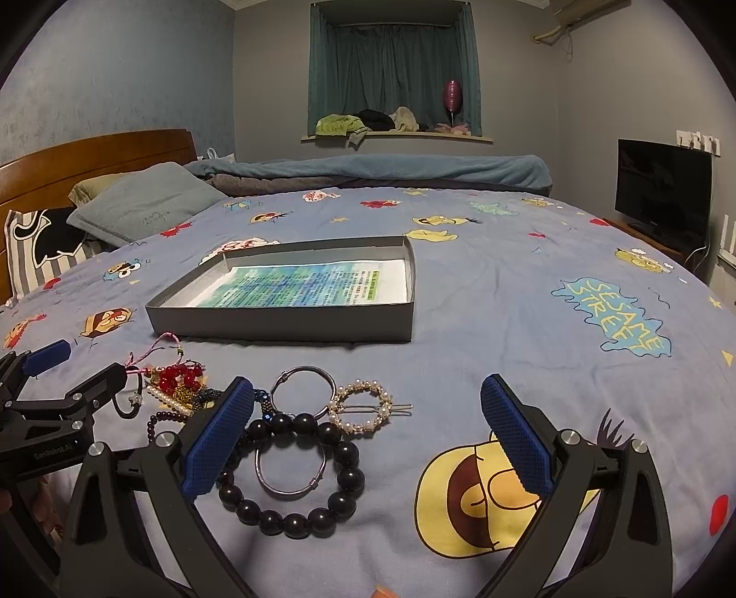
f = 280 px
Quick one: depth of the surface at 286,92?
6.2 ft.

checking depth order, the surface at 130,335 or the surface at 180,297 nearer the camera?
The surface at 130,335.

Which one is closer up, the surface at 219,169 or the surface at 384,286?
The surface at 384,286.

